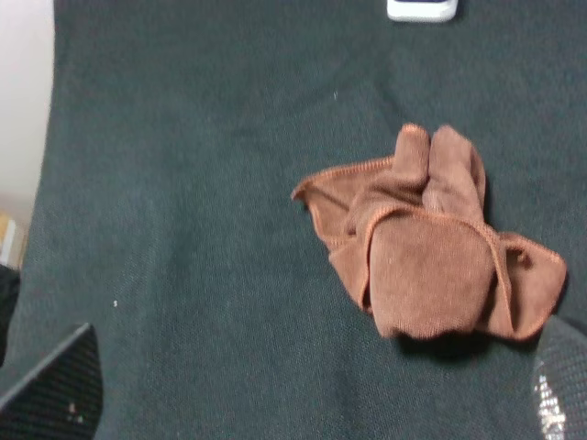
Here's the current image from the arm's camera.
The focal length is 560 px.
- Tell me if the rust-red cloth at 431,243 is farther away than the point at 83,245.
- No
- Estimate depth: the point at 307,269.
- 39.6 centimetres
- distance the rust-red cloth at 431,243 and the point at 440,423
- 10.6 centimetres
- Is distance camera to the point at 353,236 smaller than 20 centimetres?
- No
